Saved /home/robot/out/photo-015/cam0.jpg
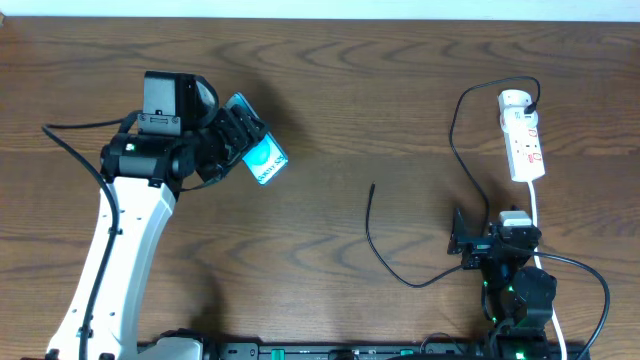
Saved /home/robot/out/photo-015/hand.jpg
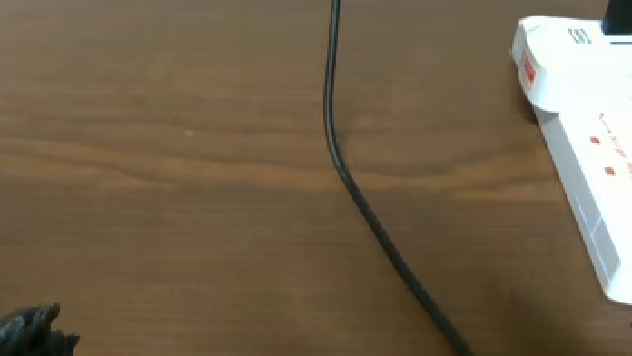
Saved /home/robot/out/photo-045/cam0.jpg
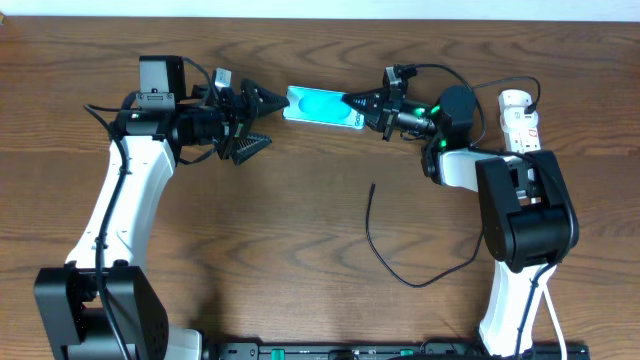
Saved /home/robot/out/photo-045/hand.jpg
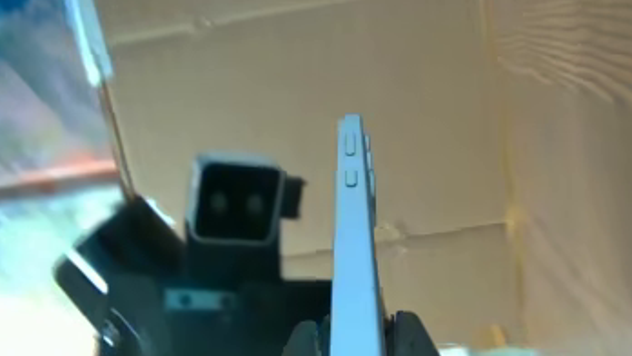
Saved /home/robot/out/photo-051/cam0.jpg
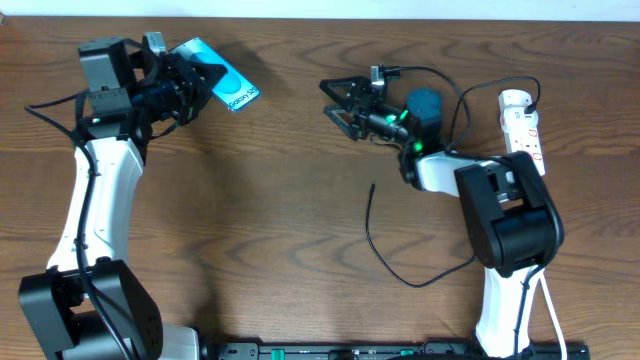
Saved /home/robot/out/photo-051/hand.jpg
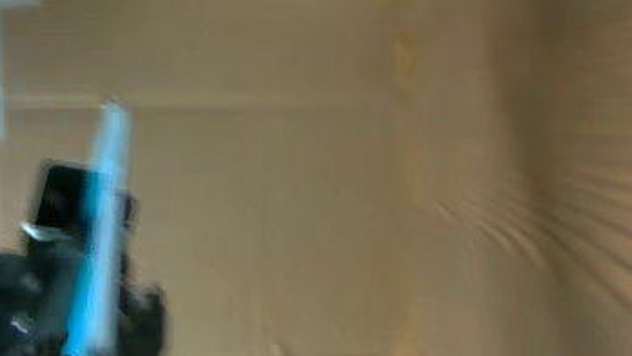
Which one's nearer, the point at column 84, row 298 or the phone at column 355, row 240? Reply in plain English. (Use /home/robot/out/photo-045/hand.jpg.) Between the point at column 84, row 298 and the phone at column 355, row 240, the one that comes first in depth is the phone at column 355, row 240.
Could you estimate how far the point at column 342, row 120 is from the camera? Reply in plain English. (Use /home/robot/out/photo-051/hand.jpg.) In camera coordinates, the point at column 342, row 120 has a depth of 840 mm.
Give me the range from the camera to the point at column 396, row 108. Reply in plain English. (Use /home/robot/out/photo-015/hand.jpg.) Relative to the camera, the point at column 396, row 108 sits at a depth of 346 mm.
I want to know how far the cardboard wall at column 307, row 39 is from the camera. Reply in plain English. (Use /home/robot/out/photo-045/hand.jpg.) Along the camera's viewing axis, the cardboard wall at column 307, row 39 is 855 mm out.
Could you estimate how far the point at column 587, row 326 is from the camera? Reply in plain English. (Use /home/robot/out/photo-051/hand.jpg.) The depth of the point at column 587, row 326 is 315 mm.
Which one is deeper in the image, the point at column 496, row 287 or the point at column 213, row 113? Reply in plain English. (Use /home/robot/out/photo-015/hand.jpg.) In terms of distance to the camera, between the point at column 213, row 113 and the point at column 496, row 287 the larger belongs to the point at column 213, row 113.
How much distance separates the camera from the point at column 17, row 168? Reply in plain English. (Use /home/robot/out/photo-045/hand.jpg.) The point at column 17, row 168 sits 964 mm from the camera.
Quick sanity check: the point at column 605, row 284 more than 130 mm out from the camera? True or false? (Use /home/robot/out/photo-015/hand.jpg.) true
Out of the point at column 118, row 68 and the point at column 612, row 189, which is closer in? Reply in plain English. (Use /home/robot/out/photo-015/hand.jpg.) Comparing how far the point at column 118, row 68 and the point at column 612, row 189 are from the camera, the nearer is the point at column 612, row 189.
